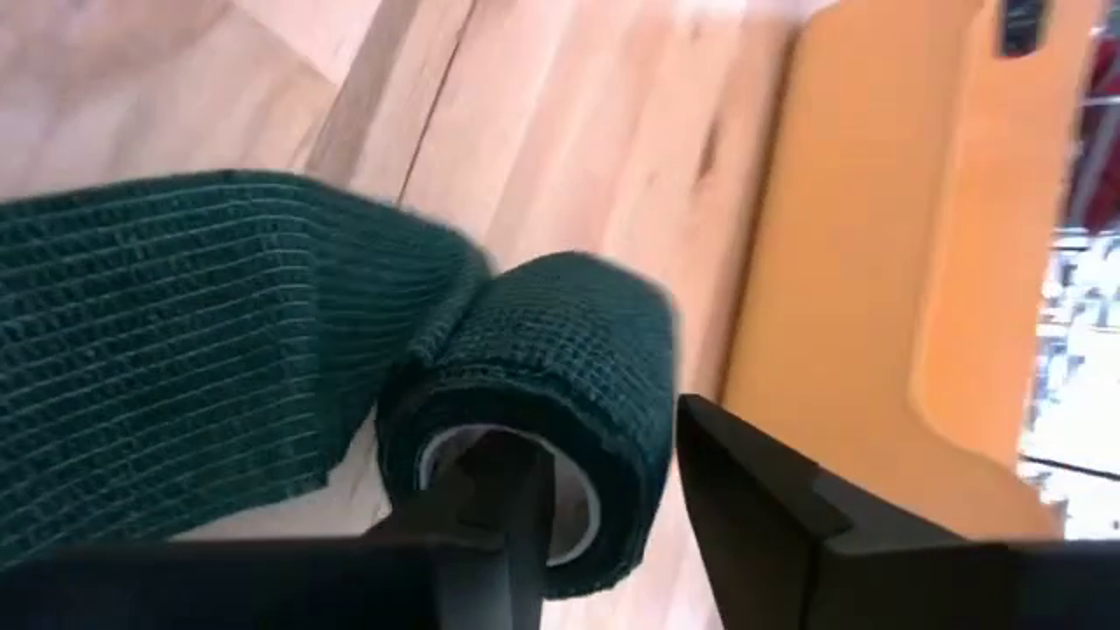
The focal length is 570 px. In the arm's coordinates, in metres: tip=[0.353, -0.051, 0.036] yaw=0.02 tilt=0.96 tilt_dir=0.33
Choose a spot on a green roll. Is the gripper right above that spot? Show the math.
Green roll: pixel (238, 305)
Where the gripper would land: (473, 386)
Gap right in the image ≈ -0.054 m
Gap up in the image ≈ 0.023 m
Image right, in the arm's axes = (cos(yaw), sin(yaw)) = (cos(0.02), sin(0.02)) = (1.000, 0.020)
Image up, in the arm's axes = (-sin(yaw), cos(yaw)) = (-0.020, 1.000)
Move = gap right × image right + gap up × image up = -0.054 × (1.000, 0.020) + 0.023 × (-0.020, 1.000) = (-0.054, 0.022) m
New position = tip + move = (0.353, -0.051) + (-0.054, 0.022) = (0.299, -0.029) m
Length of the move = √((-0.054)² + 0.022²) = 0.058 m
Lined up (within 0.02 m)? 0.058 ≥ 0.02, so no
